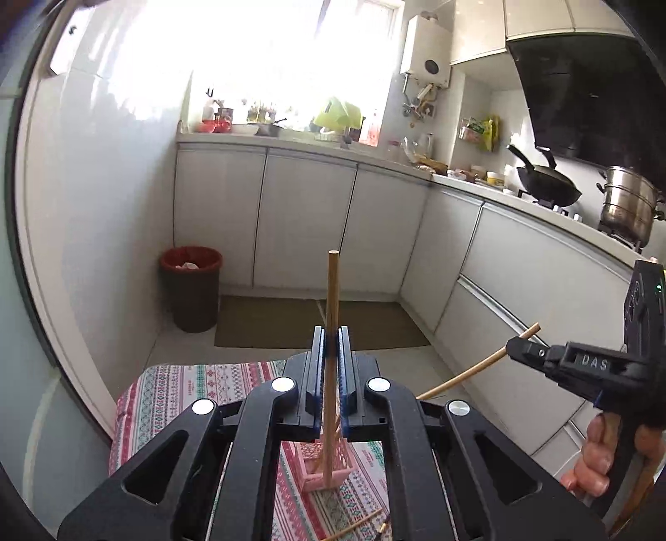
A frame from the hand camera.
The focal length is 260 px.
Is there a patterned tablecloth in this image? (yes/no)

yes

Relative to the camera, is the red-lined waste bin farther off than the spot at pixel (398,228)? (yes/no)

no

At which pixel can you see any white cabinets, and how far away, in millimetres?

(308,221), 1165 millimeters

Given 100 millimeters, is the pink lattice holder nearer the camera than that? (yes/no)

no

